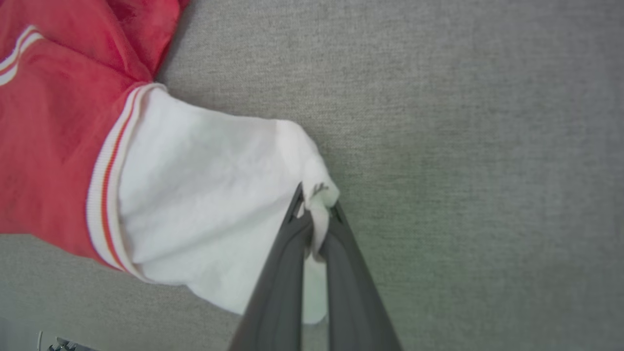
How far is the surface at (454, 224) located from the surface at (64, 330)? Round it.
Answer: 26 cm
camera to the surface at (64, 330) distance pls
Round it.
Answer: 16 cm
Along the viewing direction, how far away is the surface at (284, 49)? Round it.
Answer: 11 cm
